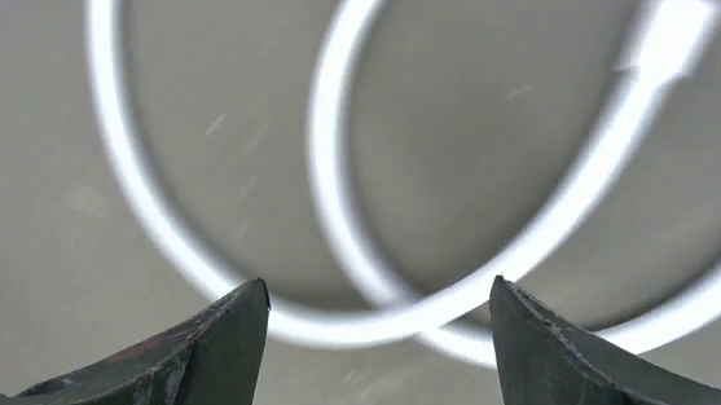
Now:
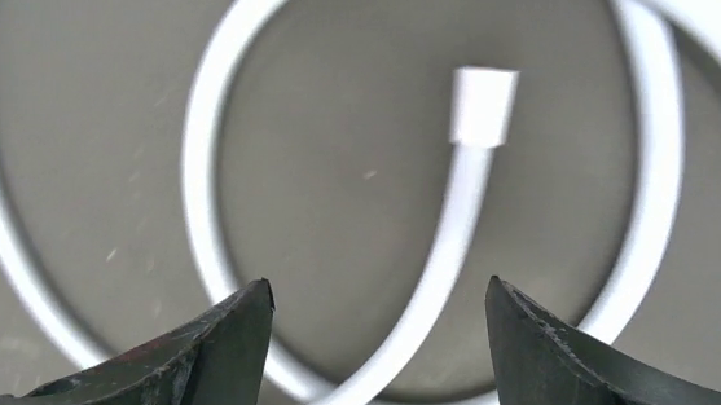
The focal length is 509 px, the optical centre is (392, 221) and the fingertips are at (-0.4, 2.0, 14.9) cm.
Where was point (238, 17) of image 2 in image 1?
out of view
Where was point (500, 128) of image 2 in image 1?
[684, 60]
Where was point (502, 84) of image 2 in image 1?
[698, 18]
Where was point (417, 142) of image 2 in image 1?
[581, 65]
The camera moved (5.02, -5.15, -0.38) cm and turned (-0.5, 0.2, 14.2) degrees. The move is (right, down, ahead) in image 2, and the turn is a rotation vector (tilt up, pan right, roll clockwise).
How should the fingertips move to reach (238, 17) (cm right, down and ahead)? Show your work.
Same point in image 1: out of view, so can't triangulate
Depth ≈ 21.9 cm
Right of the camera = (x - centre x) · depth / focal length = (238 - 392) · 21.9 / 509 = -6.6 cm
Down from the camera = (y - centre y) · depth / focal length = (17 - 221) · 21.9 / 509 = -8.8 cm
Offset = (right, down, depth) - fingertips = (-6.6, -8.8, 21.9) - (-0.4, 2.0, 14.9) = (-6.2, -10.8, 7.0) cm
Between the fingers? no
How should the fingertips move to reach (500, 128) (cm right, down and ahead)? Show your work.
Same point in image 1: (684, 60)
Lens distortion: small
With the camera's turn undone = (684, 60) rotated by (0.5, -0.2, -14.2) degrees = (634, -11)
Parallax in y = -11 - 128 = -139 px
Pixels from centre = -11 - 221 = -232 px
Depth = (focal length · move down - pixels from centre · move ahead) / parallax = (509 · (-5.15) - (-232) · (-0.38)) / (-139) = (-2621.35 - 88.16) / (-139) = -2709.51 / (-139) = 19.5 cm
Right of the camera = (x - centre x) · depth / focal length = (500 - 392) · 19.5 / 509 = 4.1 cm
Down from the camera = (y - centre y) · depth / focal length = (128 - 221) · 19.5 / 509 = -3.6 cm
Offset = (right, down, depth) - fingertips = (4.1, -3.6, 19.5) - (-0.4, 2.0, 14.9) = (4.5, -5.6, 4.6) cm
Between the fingers? no
